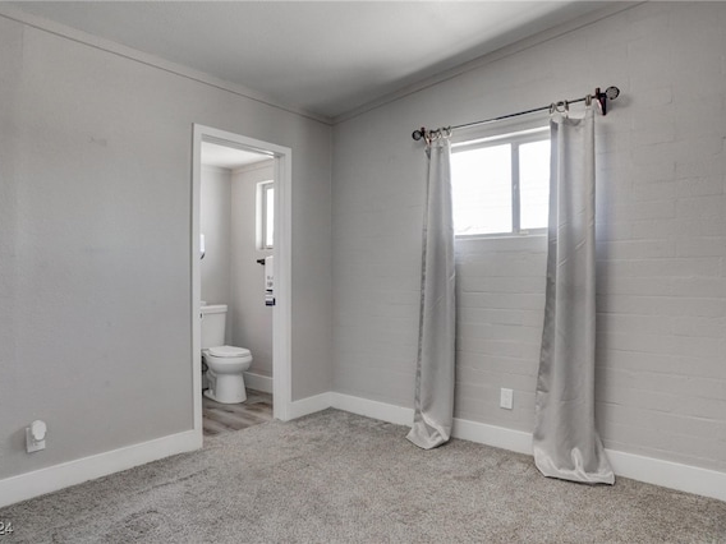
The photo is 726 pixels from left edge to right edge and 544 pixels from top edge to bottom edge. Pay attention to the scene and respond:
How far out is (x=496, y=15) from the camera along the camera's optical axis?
2500mm

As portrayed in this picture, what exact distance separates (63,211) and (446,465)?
2512 millimetres

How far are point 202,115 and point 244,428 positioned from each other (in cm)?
221

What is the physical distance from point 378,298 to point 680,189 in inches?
79.2

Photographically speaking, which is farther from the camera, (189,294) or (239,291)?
(239,291)

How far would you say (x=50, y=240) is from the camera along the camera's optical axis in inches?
93.0

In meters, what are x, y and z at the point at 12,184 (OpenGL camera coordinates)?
(-1.73, 0.43, -2.24)

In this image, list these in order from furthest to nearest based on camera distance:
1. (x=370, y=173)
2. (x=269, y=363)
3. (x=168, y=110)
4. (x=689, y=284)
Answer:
(x=269, y=363) → (x=370, y=173) → (x=168, y=110) → (x=689, y=284)

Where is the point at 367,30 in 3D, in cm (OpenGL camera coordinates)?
(2, 135, -258)

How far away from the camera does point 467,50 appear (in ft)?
9.48

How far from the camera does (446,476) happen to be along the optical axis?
2.50 m

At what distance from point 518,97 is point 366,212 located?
1364mm

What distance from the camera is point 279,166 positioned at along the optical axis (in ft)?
11.9

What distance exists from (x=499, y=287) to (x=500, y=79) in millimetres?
1310

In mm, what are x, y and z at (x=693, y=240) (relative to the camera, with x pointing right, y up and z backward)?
(1596, 151, -2292)

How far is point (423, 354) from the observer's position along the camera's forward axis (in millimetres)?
3089

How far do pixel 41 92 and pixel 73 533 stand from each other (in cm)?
211

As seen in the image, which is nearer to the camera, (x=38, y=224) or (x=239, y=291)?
(x=38, y=224)

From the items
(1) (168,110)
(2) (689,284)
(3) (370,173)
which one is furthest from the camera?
(3) (370,173)

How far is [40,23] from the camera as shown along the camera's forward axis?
2.32 metres

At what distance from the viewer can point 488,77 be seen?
3.00 metres

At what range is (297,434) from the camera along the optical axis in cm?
318

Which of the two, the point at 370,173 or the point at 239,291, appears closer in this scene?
the point at 370,173
